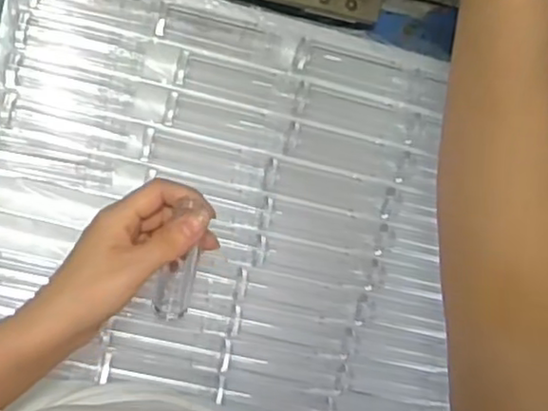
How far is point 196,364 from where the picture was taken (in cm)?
50.6

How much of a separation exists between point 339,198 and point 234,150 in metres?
0.089

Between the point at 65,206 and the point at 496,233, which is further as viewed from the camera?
the point at 65,206

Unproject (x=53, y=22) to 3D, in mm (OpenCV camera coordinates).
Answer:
(-152, -127, 437)

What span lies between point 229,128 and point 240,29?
71 millimetres

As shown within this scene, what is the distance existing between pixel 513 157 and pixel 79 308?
243 mm

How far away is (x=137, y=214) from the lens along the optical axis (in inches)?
15.30

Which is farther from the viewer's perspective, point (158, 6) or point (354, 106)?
point (354, 106)

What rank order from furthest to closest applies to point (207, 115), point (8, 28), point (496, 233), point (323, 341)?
1. point (323, 341)
2. point (207, 115)
3. point (8, 28)
4. point (496, 233)

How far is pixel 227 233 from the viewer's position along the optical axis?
0.491m

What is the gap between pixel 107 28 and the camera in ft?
1.477

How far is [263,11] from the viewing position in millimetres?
475

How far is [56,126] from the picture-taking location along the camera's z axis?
0.450 metres

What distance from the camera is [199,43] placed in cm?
47.1

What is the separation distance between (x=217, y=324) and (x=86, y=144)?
6.57 inches

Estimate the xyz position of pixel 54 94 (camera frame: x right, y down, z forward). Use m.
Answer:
(-0.154, -0.078, 0.445)

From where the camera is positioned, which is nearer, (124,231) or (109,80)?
(124,231)

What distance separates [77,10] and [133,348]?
255 millimetres

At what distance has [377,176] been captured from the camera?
0.513 metres

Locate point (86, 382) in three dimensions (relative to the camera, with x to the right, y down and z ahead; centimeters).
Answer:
(-14.0, 13.2, 48.1)

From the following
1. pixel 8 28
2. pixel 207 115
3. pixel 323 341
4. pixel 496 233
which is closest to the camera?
pixel 496 233

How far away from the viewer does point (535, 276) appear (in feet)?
1.172

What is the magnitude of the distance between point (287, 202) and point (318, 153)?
0.043 meters
